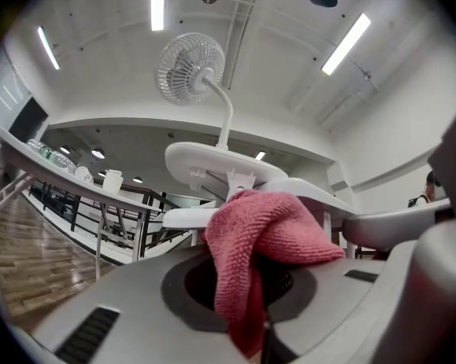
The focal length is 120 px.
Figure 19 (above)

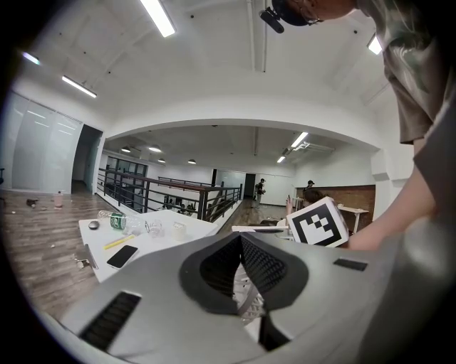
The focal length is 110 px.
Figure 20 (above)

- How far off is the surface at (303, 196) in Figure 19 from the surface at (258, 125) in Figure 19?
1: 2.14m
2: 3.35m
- 1
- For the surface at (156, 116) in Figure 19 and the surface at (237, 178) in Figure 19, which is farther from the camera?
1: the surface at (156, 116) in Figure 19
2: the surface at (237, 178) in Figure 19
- 1
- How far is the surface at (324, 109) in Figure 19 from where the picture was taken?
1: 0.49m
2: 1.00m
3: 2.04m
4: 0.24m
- 3
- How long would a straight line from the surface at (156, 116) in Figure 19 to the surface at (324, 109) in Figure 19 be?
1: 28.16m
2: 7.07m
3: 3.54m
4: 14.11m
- 3
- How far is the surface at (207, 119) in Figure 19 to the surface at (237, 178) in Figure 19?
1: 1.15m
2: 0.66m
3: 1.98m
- 3
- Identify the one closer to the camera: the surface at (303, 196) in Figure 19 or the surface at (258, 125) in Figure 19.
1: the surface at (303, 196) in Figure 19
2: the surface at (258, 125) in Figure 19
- 1
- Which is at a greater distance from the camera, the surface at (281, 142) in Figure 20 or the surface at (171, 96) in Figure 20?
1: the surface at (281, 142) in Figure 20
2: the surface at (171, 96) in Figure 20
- 1
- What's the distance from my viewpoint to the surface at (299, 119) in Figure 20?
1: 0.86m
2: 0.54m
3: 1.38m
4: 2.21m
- 3
